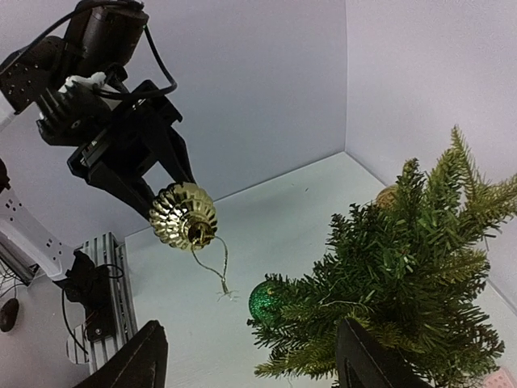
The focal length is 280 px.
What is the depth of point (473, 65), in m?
0.350
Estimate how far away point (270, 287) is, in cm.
36.8
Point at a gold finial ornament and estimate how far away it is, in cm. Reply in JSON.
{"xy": [182, 214], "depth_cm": 15.0}
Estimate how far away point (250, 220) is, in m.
0.688
